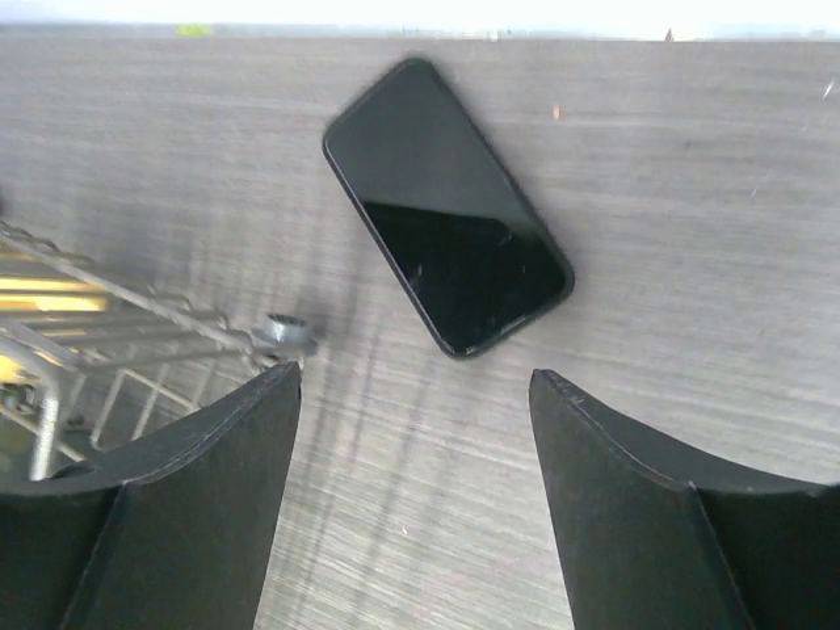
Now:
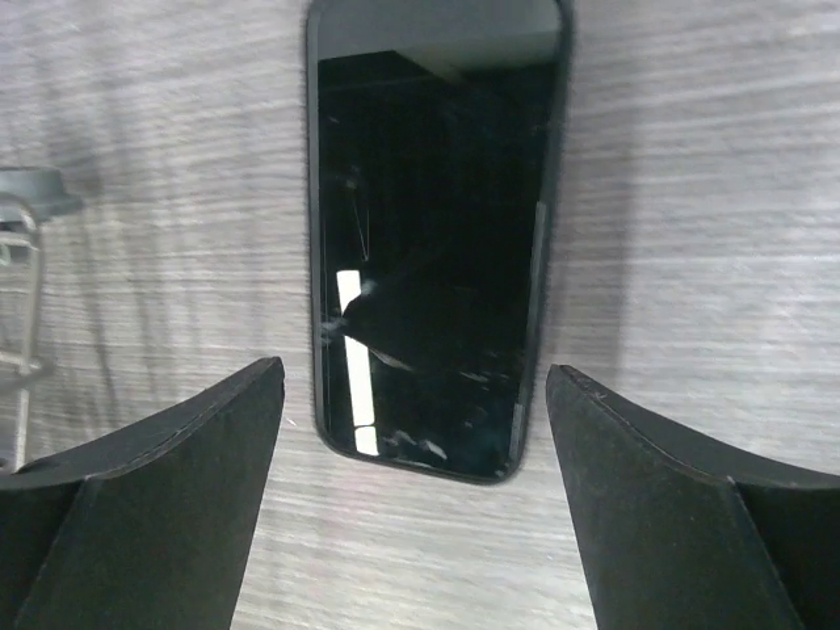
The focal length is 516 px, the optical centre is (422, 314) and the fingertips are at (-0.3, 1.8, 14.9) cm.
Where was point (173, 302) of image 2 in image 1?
[347, 424]
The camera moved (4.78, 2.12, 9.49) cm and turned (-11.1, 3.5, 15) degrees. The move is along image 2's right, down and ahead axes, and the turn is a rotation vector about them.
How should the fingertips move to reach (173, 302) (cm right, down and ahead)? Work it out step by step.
In image 1: (347, 424)
Lens distortion: small
Corrected for the turn = (347, 424) rotated by (11.1, -3.5, -15) degrees = (335, 343)
Disparity in x = 335 − 173 = 162 px
Pixels from centre = 335 − 422 = -87 px
Depth = (focal length × move right − pixels from centre × move ahead) ÷ disparity = (516 × 4.78 − (-87) × 9.49) ÷ 162 = (2466.48 − (-825.63)) ÷ 162 = 3292.11 ÷ 162 = 20.3 cm
Right of the camera = (x − centre x) × depth ÷ focal length = (173 − 422) × 20.3 ÷ 516 = -9.8 cm
Down from the camera = (y − centre y) × depth ÷ focal length = (302 − 314) × 20.3 ÷ 516 = -0.5 cm
Offset = (right, down, depth) − fingertips = (-9.8, -0.5, 20.3) − (-0.3, 1.8, 14.9) = (-9.5, -2.3, 5.4) cm
Between the fingers? no
